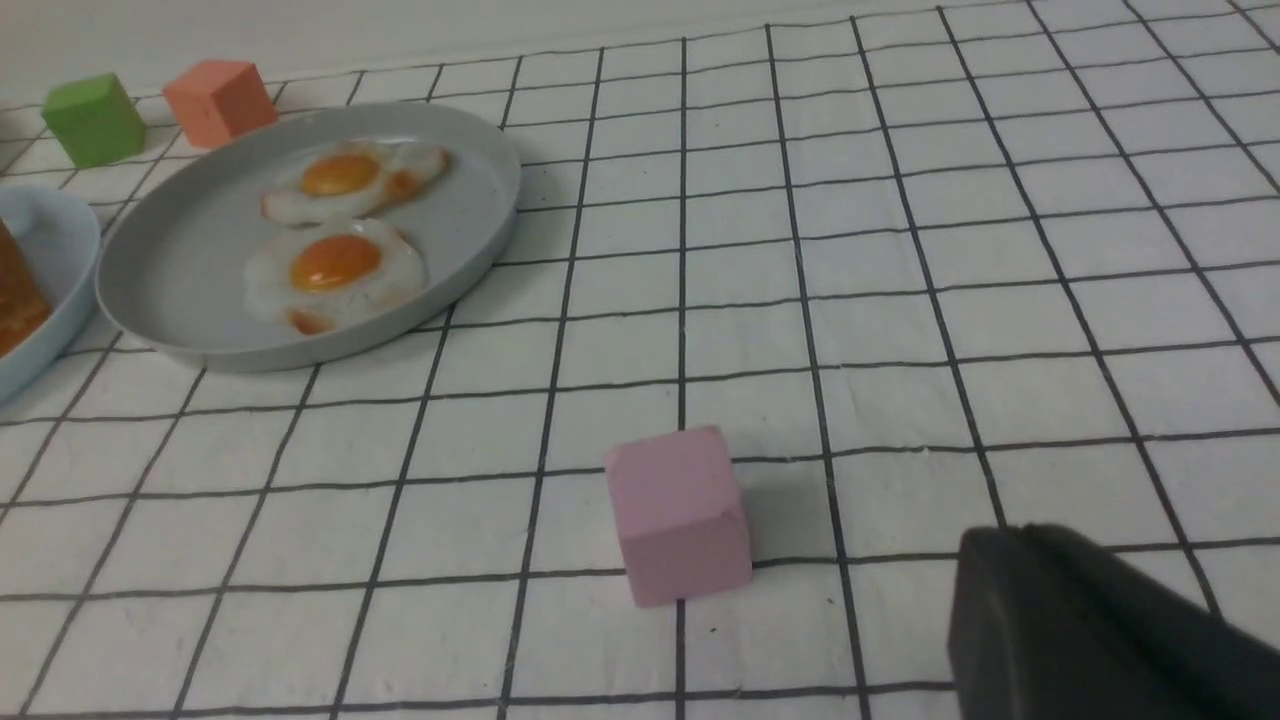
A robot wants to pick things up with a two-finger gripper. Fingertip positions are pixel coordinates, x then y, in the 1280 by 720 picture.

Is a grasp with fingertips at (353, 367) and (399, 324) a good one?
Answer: No

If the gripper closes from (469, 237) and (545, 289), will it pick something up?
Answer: No

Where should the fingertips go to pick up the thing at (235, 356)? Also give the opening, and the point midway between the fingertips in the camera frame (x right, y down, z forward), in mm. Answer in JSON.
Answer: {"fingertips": [[339, 316], [415, 376]], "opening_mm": 56, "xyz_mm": [-111, -12, 354]}

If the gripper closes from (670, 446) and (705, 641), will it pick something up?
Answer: Yes

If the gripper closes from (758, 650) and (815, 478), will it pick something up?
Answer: No

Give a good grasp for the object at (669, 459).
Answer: [[585, 555], [776, 516]]

